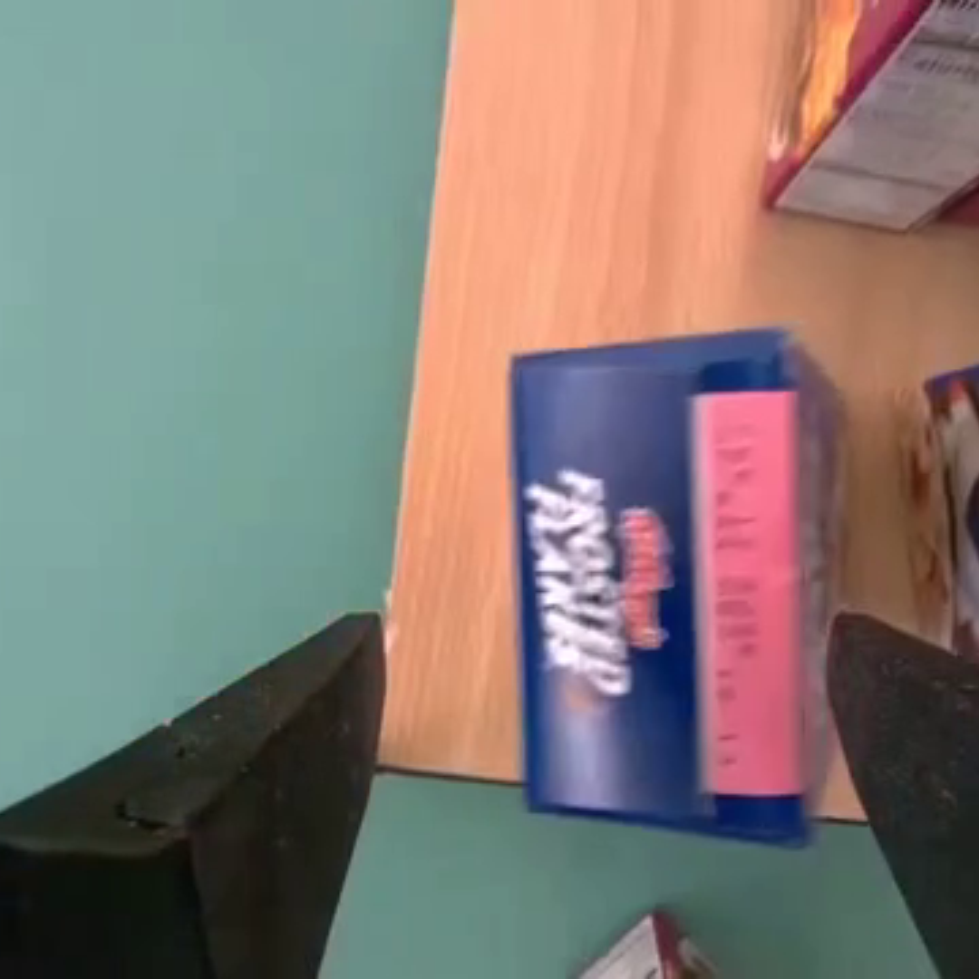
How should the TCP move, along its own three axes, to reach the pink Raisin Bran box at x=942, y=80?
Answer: right: 2.5 inches, up: 2.9 inches, forward: 3.0 inches
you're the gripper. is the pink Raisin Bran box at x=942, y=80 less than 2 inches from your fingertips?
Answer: no
